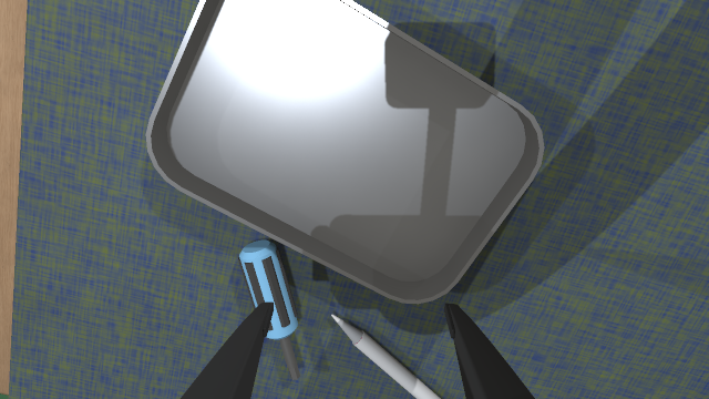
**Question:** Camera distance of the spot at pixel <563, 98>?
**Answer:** Roughly 27.9 centimeters

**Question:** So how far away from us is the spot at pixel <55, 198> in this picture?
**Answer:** Roughly 30.4 centimeters

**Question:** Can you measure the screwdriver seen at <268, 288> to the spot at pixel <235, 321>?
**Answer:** Roughly 5.5 centimeters

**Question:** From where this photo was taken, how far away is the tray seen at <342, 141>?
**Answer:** Roughly 28.6 centimeters

